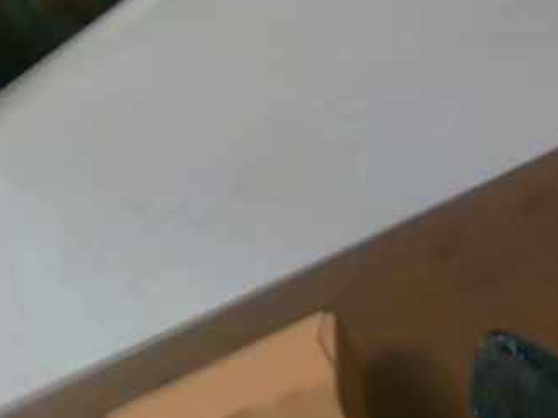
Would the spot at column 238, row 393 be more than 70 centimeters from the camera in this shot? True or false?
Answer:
False
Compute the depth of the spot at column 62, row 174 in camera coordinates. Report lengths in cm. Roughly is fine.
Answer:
66 centimeters
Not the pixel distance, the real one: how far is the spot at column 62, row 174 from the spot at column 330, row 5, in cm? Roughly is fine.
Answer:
37 centimeters
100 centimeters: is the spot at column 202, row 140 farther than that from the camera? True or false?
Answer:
False
